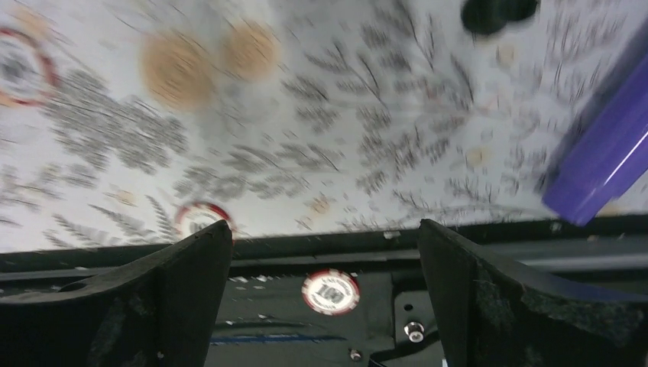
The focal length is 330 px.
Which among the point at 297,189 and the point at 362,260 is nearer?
the point at 297,189

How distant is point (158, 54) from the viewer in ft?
0.580

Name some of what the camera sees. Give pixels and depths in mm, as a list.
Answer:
- black rail [321,246]: 227 mm

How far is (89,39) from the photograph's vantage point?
0.176 meters

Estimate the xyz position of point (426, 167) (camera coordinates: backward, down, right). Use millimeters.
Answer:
(-195, -11, 58)

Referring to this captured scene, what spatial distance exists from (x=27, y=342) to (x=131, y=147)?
173mm

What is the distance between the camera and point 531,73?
0.170m

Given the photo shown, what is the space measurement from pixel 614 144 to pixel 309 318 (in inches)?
8.49

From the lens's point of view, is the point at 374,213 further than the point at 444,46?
Yes

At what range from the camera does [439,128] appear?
0.185 metres

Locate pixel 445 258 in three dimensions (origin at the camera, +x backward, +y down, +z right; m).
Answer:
(-0.116, 0.025, 0.042)

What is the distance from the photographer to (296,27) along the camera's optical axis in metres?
0.167

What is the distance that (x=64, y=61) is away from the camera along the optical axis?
181 mm

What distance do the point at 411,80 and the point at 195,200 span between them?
0.151 metres

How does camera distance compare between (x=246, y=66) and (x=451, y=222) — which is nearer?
(x=246, y=66)

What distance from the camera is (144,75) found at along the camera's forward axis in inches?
7.16

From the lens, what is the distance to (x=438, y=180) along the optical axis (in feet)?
0.649

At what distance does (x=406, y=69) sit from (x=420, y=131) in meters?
0.035
